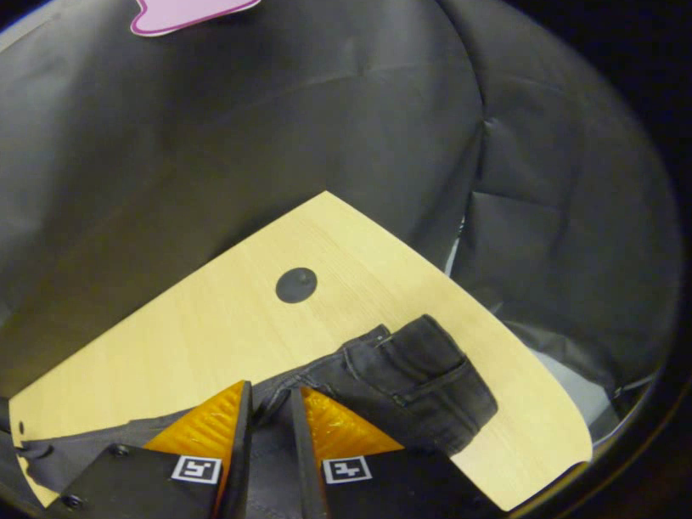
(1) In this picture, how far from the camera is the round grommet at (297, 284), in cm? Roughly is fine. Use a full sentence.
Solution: In camera coordinates, the round grommet at (297, 284) has a depth of 32 centimeters.
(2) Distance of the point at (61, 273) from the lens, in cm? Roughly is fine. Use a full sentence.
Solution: In camera coordinates, the point at (61, 273) has a depth of 21 centimeters.
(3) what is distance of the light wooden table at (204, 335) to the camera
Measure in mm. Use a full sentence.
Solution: The camera is separated from the light wooden table at (204, 335) by 289 millimeters.
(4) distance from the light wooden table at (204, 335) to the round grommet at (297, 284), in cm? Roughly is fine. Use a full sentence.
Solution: The round grommet at (297, 284) lies at a distance from the light wooden table at (204, 335) of about 14 centimeters.
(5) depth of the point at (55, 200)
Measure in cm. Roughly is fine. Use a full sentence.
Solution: The point at (55, 200) appears at a camera distance of 16 centimeters.
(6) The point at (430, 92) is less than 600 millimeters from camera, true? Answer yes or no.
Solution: yes
